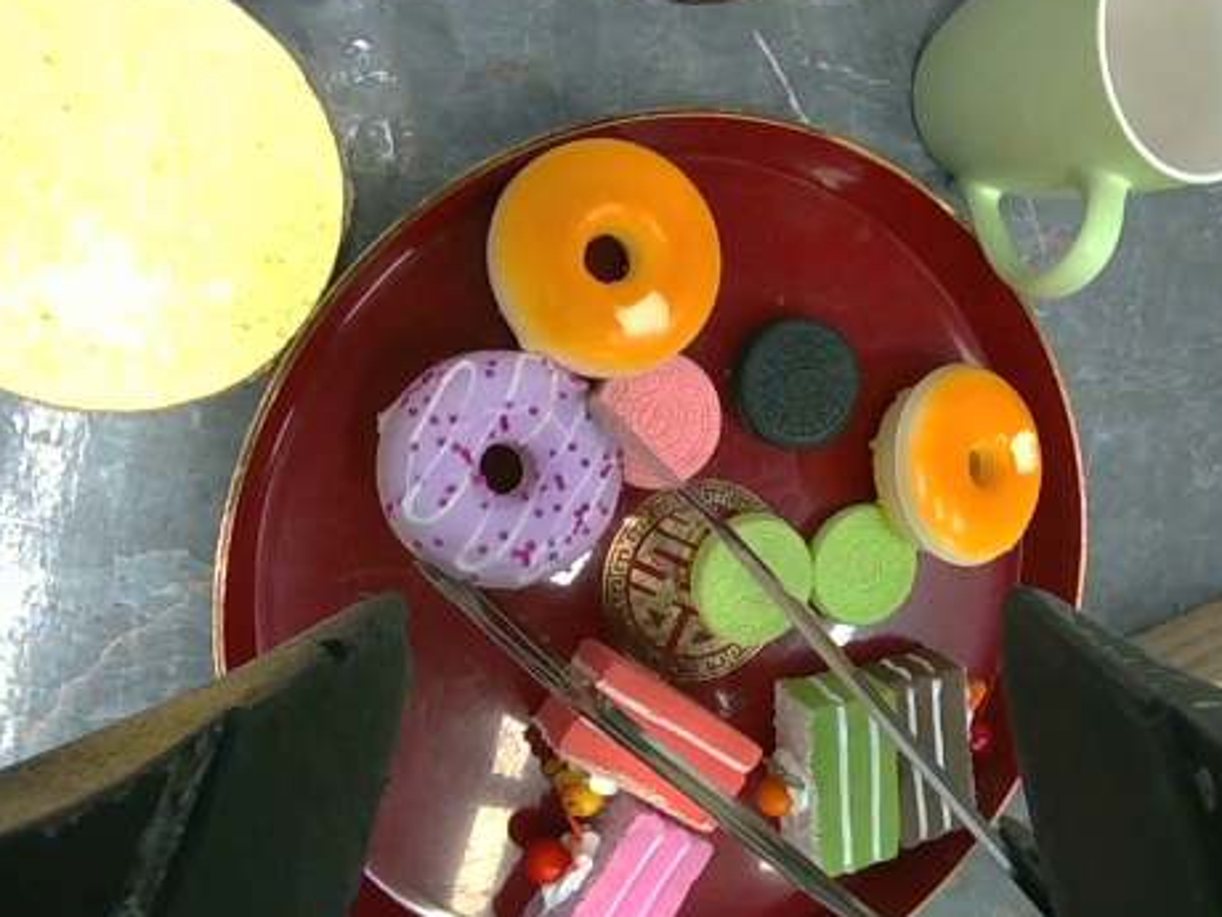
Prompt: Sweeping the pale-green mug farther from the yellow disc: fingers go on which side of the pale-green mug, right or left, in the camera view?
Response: left

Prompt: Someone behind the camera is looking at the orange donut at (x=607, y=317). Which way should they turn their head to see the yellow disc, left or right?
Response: left

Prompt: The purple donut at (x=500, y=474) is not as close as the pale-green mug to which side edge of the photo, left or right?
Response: right

